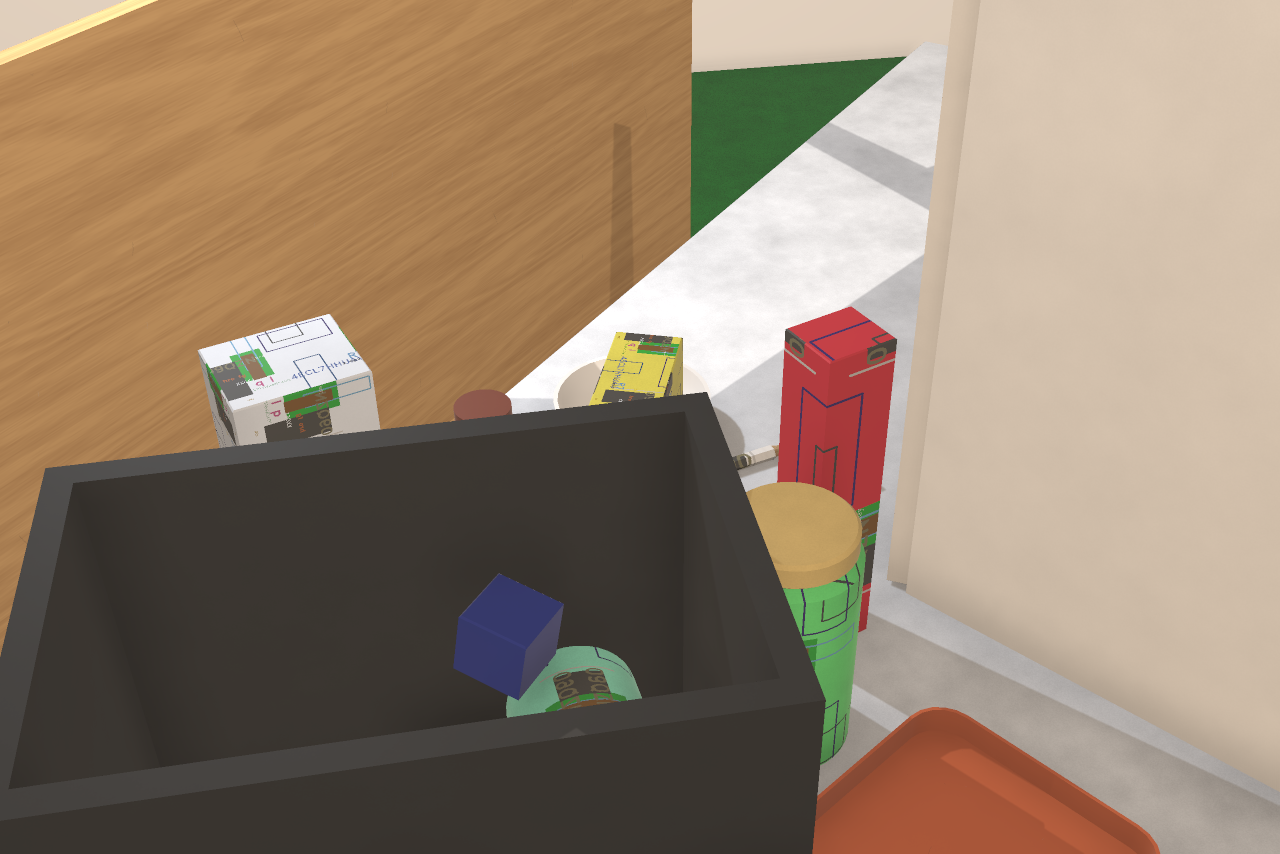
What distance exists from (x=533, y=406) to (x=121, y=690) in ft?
1.43

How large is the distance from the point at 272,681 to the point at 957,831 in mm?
355

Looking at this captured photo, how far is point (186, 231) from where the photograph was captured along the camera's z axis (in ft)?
3.84

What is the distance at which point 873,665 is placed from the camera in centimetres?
85.0

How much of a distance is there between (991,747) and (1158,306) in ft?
0.83

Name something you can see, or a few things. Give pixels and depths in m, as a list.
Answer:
- cube [507, 636]: 0.656 m

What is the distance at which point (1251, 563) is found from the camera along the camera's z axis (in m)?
0.72

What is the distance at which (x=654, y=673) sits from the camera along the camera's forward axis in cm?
77.5

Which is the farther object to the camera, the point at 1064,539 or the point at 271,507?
the point at 1064,539

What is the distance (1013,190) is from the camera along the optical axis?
28.17 inches

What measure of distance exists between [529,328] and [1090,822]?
1.03m

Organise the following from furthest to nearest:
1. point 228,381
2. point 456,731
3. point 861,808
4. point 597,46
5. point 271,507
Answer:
point 597,46 → point 861,808 → point 228,381 → point 271,507 → point 456,731

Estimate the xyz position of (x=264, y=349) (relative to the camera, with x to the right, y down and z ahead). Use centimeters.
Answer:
(-18.9, -3.9, 73.7)

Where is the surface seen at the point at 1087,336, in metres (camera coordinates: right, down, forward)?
(0.221, -0.045, 0.725)

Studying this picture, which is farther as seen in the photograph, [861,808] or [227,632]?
[861,808]

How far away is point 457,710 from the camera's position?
0.77 metres

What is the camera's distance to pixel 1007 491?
31.73 inches

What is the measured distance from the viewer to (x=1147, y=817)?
759 mm
